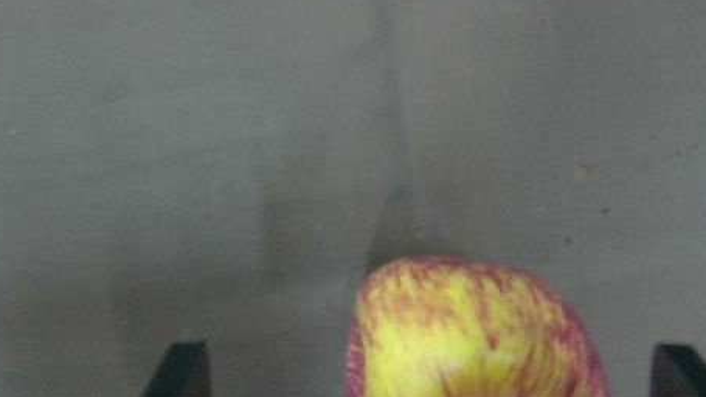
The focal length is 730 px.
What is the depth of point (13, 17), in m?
0.171
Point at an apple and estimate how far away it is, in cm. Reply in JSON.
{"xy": [480, 393], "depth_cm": 13.9}
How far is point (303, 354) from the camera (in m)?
0.188
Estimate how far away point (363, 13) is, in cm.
17.6
